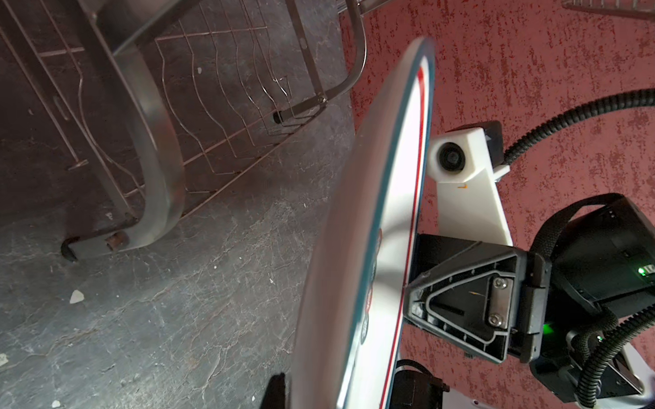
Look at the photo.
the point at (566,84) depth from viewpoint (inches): 24
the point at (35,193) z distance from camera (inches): 7
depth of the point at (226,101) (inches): 14
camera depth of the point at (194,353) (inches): 10
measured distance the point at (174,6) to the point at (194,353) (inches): 11
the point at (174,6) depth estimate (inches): 3
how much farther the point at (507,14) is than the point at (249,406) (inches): 13
